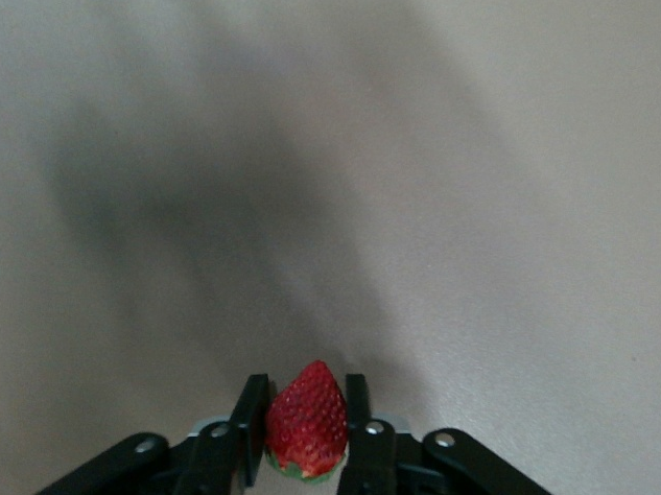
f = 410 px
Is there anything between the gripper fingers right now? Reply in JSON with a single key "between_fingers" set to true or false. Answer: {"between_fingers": true}
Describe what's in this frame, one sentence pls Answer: A black two-finger gripper is holding a red strawberry in front of a plain grey surface with a soft shadow on it.
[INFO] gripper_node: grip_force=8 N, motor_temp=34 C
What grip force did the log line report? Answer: The log line reported a grip force of 8 N.
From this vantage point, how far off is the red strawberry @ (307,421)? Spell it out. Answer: One hundred twenty-nine millimetres.
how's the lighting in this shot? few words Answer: Dim and uneven, with soft shadows
